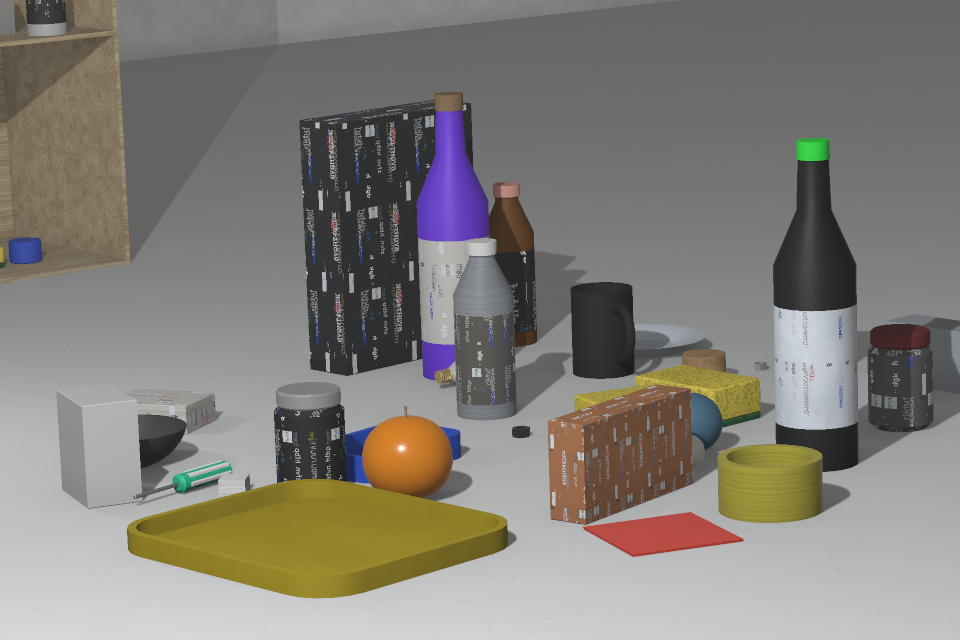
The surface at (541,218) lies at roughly 14 feet from the camera.
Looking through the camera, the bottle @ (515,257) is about 11 feet away.
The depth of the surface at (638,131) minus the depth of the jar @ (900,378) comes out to 7 feet.
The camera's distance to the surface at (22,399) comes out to 11 feet.
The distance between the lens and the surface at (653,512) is 9 feet.
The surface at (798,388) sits 9 feet from the camera.
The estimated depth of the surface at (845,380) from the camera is 9 feet.
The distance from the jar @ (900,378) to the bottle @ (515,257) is 2 feet.
